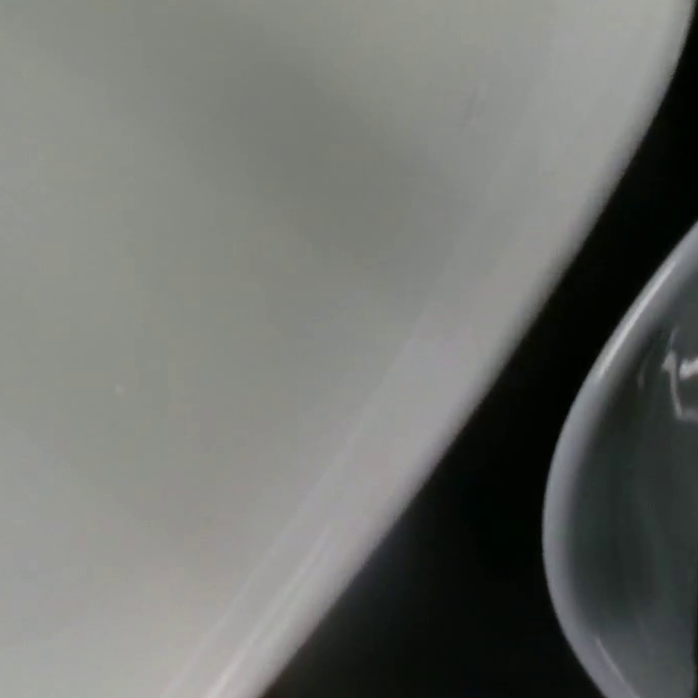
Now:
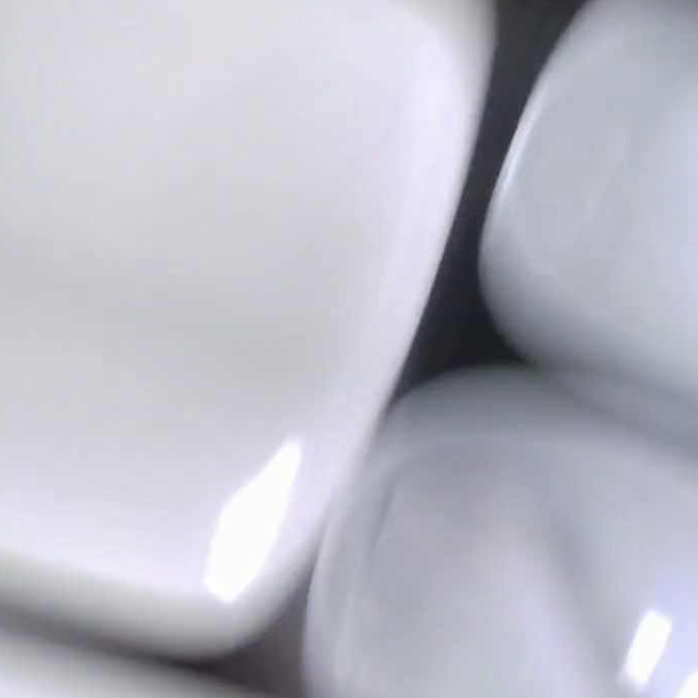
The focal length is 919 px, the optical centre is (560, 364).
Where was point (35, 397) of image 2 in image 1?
out of view
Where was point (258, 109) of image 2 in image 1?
out of view
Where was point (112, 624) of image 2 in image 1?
out of view
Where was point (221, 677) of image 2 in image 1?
out of view
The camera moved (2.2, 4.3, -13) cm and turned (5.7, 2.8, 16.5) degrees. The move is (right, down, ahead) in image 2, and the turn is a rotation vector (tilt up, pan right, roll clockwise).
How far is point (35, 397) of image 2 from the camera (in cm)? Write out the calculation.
Same point in image 1: out of view, so can't triangulate
Depth by eye ≈ 26.9 cm
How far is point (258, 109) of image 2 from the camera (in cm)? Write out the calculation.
Same point in image 1: out of view, so can't triangulate
Depth by eye ≈ 25.3 cm
